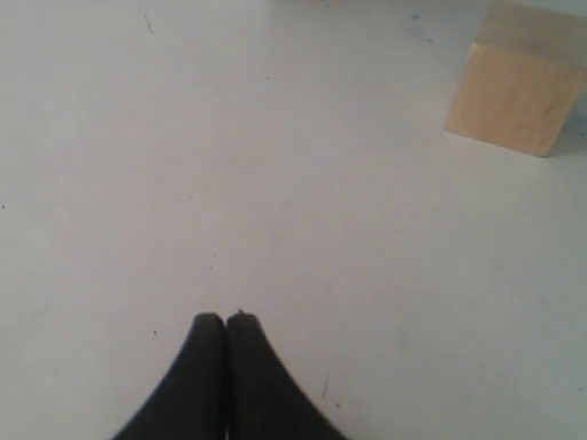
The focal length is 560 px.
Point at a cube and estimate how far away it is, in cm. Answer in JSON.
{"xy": [520, 94], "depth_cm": 29.9}
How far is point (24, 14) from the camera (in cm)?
44.2
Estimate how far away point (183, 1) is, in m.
0.456
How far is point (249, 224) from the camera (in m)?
0.279
